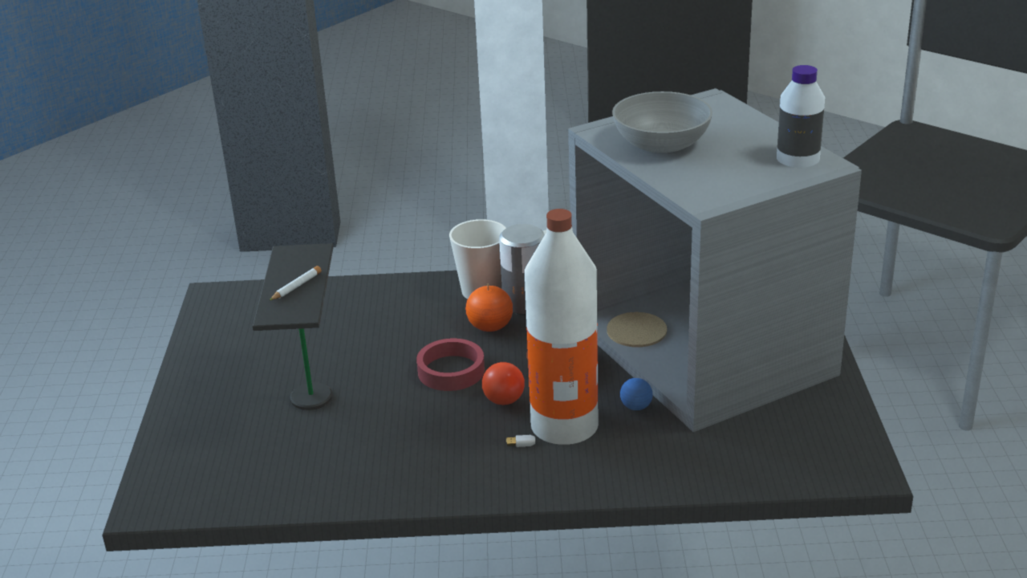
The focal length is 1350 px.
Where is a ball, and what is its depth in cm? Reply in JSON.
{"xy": [503, 383], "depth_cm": 177.1}
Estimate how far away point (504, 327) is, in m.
1.969
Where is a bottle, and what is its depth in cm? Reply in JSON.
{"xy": [562, 335], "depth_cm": 164.1}
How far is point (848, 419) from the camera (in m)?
1.749
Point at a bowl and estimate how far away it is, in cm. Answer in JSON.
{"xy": [662, 119], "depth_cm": 179.0}
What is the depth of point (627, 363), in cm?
185.1
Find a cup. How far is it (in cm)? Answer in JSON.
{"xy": [477, 254], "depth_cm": 197.5}
